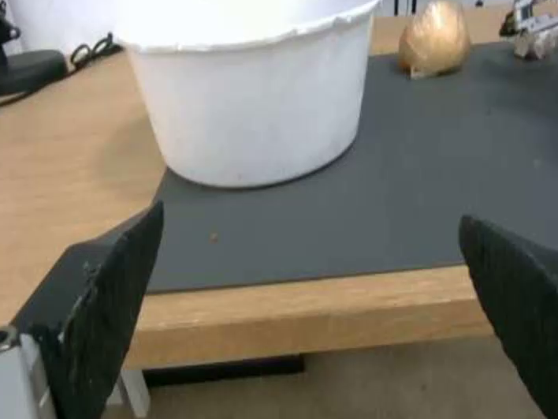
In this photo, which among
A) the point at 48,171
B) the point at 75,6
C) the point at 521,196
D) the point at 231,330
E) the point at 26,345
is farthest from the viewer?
the point at 75,6

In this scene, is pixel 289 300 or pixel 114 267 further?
pixel 289 300

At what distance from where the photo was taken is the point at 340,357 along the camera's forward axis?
48.28 inches

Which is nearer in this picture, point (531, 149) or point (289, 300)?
point (289, 300)

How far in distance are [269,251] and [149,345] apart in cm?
8.1

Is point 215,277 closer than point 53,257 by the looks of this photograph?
Yes

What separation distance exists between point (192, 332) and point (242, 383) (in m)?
1.050

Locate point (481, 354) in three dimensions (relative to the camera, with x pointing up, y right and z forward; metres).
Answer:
(-0.343, 0.637, 1.189)

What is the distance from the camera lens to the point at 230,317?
210 millimetres

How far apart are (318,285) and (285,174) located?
0.305 ft

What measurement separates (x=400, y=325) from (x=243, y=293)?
89 mm

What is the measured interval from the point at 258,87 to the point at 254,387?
1.045 metres

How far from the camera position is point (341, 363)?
1.211 metres

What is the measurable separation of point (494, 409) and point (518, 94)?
91.5cm

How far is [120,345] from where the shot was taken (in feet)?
0.320

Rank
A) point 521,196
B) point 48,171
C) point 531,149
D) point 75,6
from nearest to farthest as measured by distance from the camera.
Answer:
point 521,196 → point 531,149 → point 48,171 → point 75,6

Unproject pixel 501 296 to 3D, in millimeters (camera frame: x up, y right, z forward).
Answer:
(-18, 61, 104)

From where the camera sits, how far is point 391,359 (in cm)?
120.5

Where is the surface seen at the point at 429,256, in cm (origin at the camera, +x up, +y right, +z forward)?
(-2.0, 8.8, 22.2)

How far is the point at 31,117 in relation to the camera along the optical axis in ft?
1.628

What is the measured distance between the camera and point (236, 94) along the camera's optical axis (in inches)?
10.05

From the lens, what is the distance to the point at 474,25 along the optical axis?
0.646m

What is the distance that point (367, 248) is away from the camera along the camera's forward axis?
23.2cm
